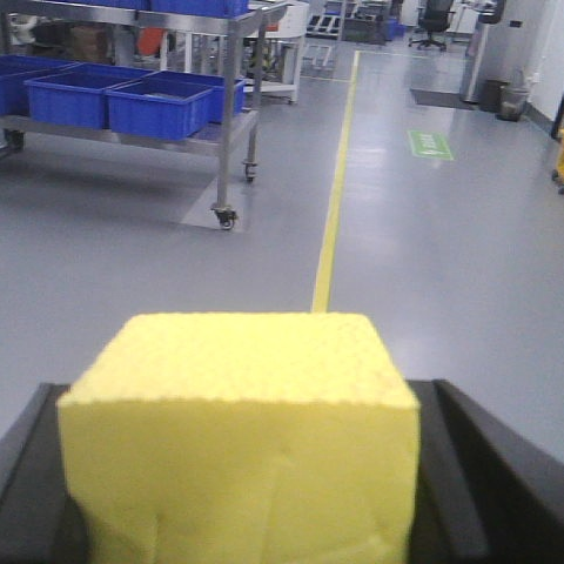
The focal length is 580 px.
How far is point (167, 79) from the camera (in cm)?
288.5
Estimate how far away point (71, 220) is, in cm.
252.2
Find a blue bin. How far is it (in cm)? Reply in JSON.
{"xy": [150, 108], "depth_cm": 230.2}
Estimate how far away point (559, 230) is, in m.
2.788
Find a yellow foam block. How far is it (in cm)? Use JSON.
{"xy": [228, 437], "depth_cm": 7.8}
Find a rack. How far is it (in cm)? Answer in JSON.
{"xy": [215, 141], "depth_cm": 246.8}
